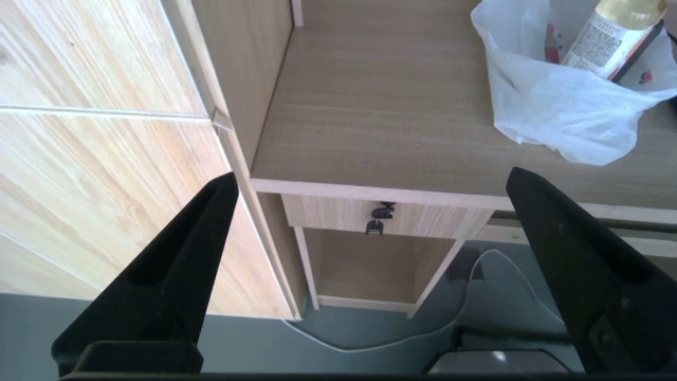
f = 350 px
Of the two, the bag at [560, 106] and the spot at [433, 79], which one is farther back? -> The farther one is the spot at [433, 79].
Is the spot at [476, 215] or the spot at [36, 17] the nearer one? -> I'd say the spot at [36, 17].
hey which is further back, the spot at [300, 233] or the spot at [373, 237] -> It would be the spot at [373, 237].
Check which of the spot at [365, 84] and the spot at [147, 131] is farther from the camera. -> The spot at [365, 84] is farther.
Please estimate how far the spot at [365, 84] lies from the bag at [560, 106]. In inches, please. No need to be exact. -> Around 10 inches, point to point.
